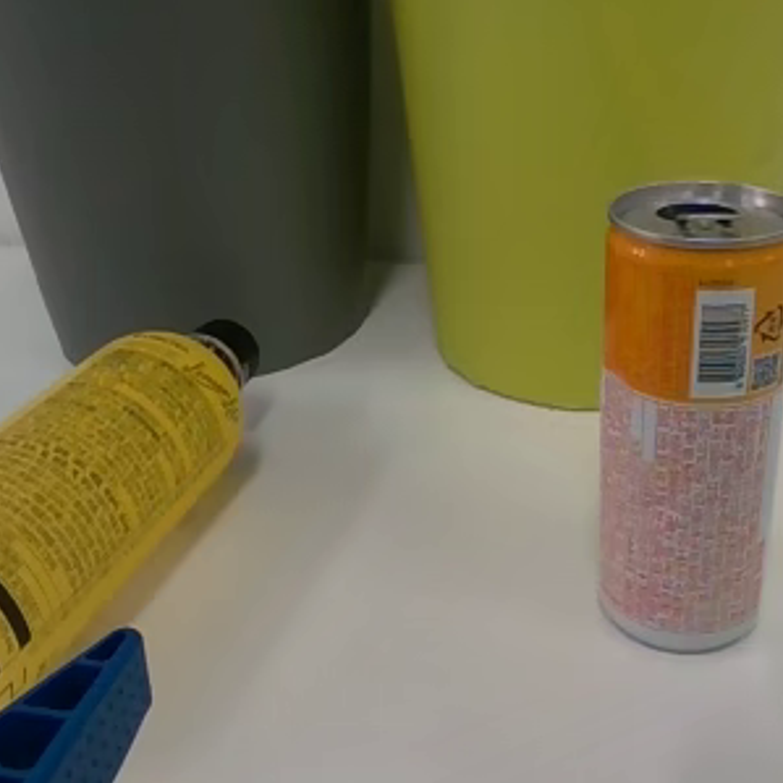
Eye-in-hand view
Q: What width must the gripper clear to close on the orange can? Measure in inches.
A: Approximately 1.9 in.
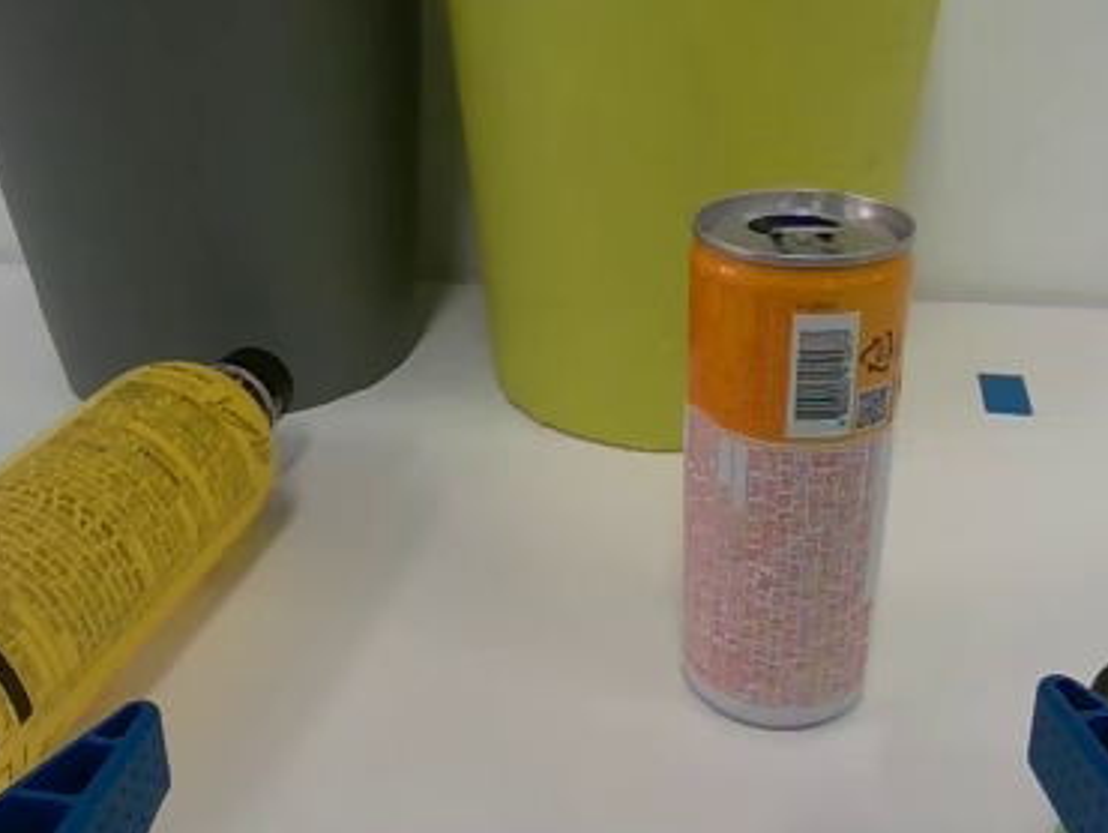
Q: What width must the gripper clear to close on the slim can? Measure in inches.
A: Approximately 1.9 in.
